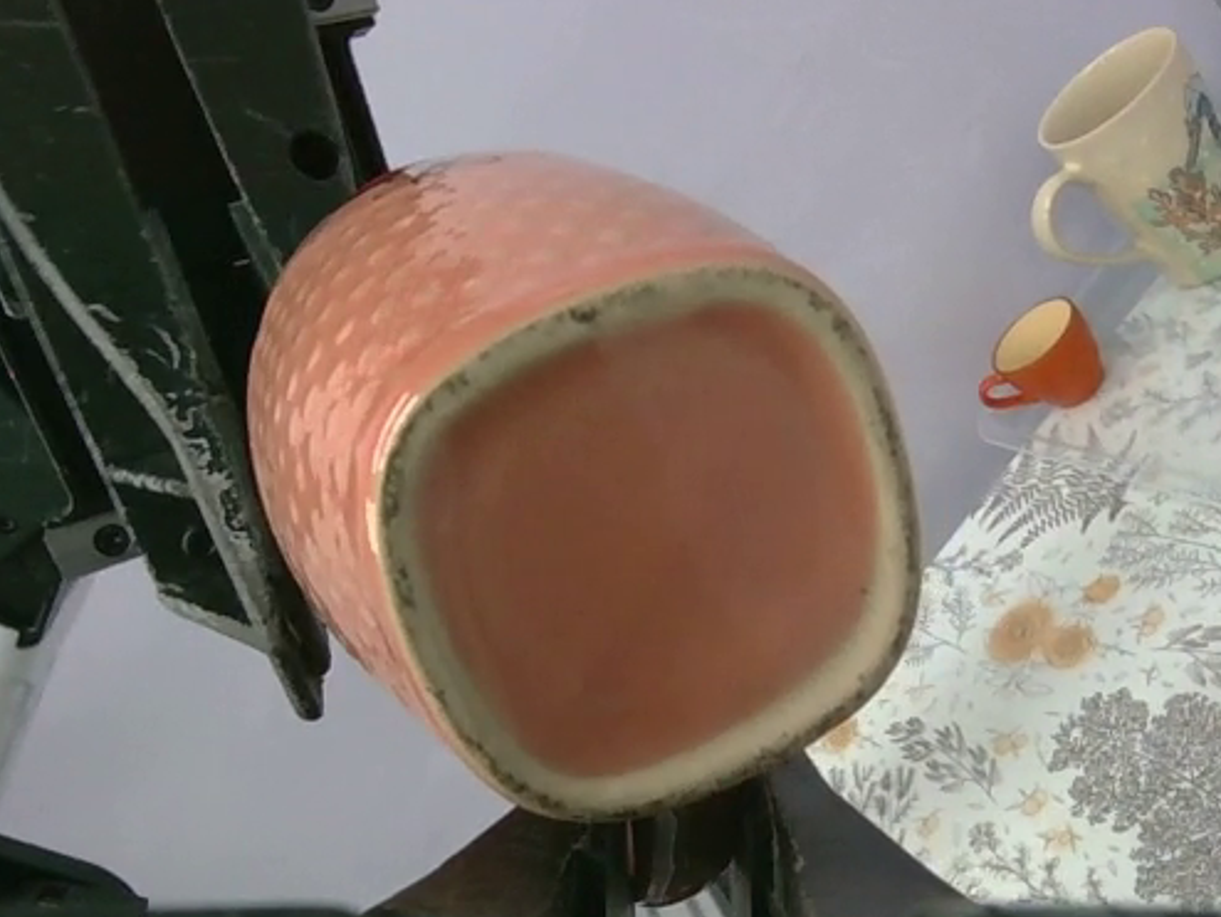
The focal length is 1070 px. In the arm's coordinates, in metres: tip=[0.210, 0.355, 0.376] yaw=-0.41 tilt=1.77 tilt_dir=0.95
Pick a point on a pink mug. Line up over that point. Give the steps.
Pink mug: pixel (584, 460)
Spot straight below the gripper: below the picture
Error right in the picture ~ 0.036 m
Error up in the picture ~ -0.036 m, ignoring height (the point only appears above the landing spot because of the viewpoint)
Picture right, in the arm's axes = (cos(yaw), sin(yaw)) = (cos(-0.41), sin(-0.41)) = (0.917, -0.399)
Picture up, in the arm's axes = (-sin(yaw), cos(yaw)) = (0.399, 0.917)
Move = error right * picture right + error up * picture up = 0.036 * (0.917, -0.399) + (-0.036) * (0.399, 0.917) = (0.019, -0.047) m
Goal = tip + move = (0.210, 0.355) + (0.019, -0.047) = (0.229, 0.308) m
Distance to move = sqrt(0.019**2 + (-0.047)**2) = 0.051 m
Lined up to begin with (within 0.02 m)? 0.051 >= 0.02, so no
